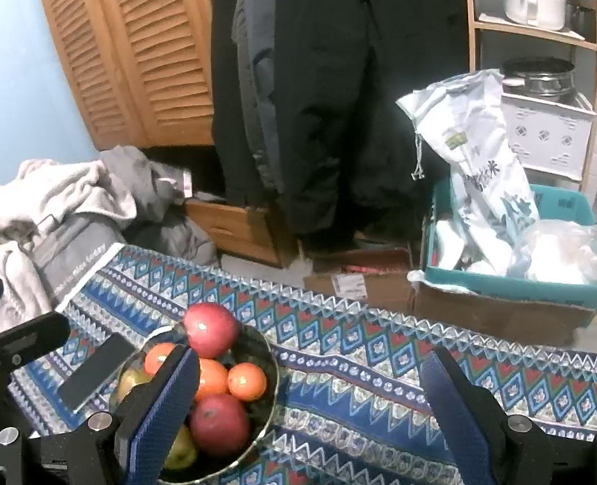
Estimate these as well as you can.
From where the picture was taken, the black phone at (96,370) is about 48 cm away.
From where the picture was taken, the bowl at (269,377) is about 40 cm away.
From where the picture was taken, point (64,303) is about 59 cm away.
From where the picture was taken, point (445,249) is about 60 cm away.
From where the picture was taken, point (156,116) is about 91 cm away.
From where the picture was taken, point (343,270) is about 91 cm away.
